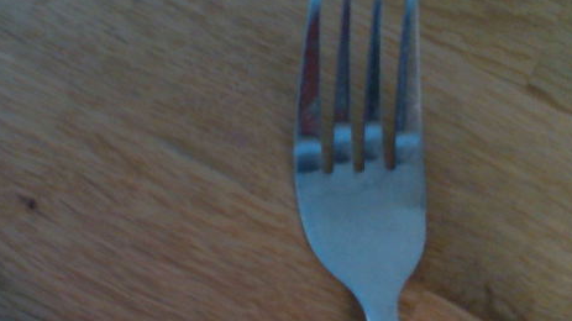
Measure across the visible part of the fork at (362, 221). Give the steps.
Actual span ≈ 2.7 cm
Edge pixels: (302, 223), (425, 219)
Apparent span = √((425 - 302)² + (223 - 219)²) = 123 px
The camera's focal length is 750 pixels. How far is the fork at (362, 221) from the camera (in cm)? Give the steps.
Distance from the camera = focal length · actual span / apparent span = 750 · 2.7 / 123 = 16.5 cm
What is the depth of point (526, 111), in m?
0.174
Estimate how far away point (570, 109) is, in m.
0.174
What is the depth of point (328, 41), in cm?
17.6
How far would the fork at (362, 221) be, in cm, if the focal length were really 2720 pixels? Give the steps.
Distance from the camera = focal length · actual span / apparent span = 2720 · 2.7 / 123 = 59.7 cm
